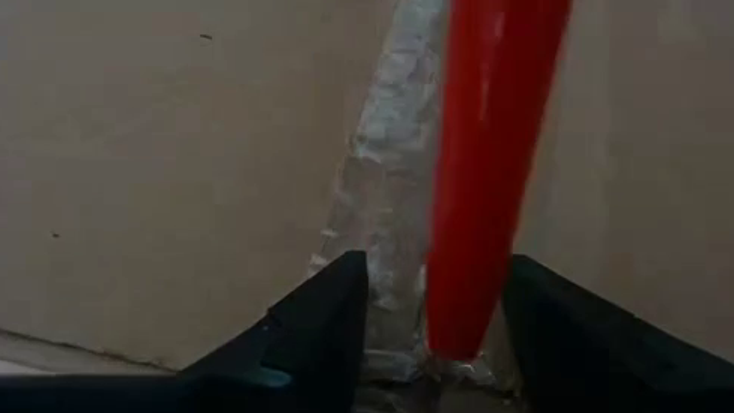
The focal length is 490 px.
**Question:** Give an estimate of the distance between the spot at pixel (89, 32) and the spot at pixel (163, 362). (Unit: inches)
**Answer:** 5.0 inches

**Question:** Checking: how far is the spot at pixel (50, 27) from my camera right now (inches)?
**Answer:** 7.2 inches

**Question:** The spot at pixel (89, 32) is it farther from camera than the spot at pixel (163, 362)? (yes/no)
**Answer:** yes

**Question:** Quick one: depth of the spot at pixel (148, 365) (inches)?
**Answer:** 5.0 inches

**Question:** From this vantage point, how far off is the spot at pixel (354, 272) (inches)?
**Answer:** 3.7 inches

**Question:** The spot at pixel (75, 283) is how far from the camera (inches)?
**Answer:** 5.5 inches

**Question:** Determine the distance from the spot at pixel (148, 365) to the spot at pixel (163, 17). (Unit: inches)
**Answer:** 4.9 inches

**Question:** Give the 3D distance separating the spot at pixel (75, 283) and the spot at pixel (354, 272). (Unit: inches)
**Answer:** 3.6 inches

